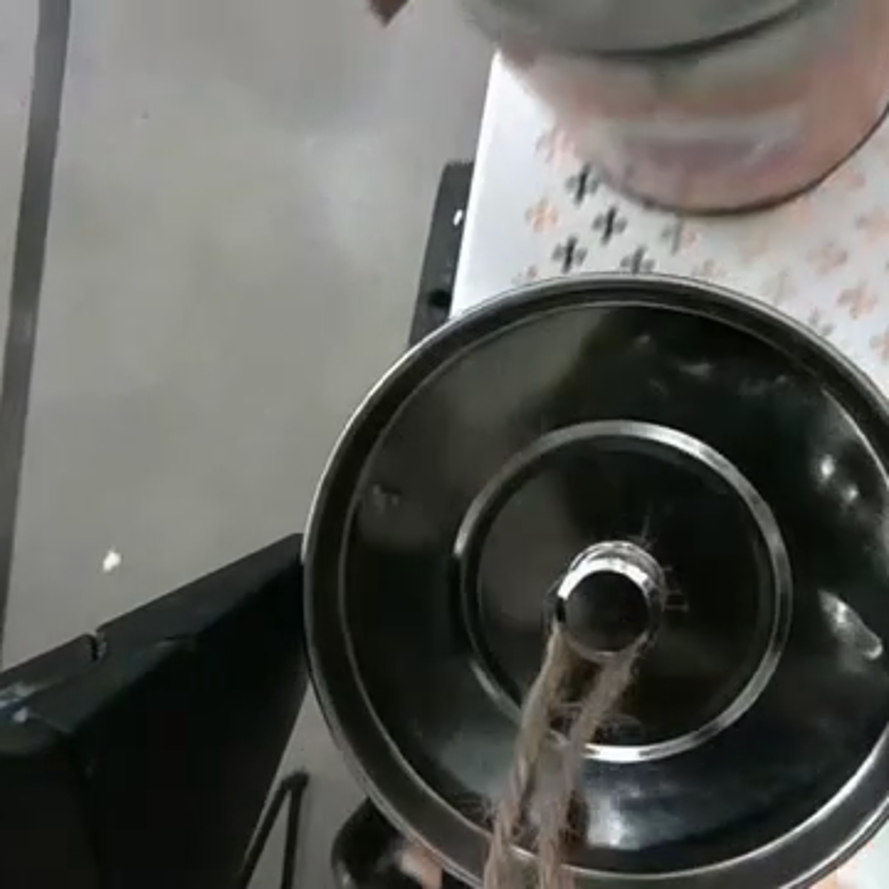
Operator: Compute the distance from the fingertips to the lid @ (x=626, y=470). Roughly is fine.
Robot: 20 mm
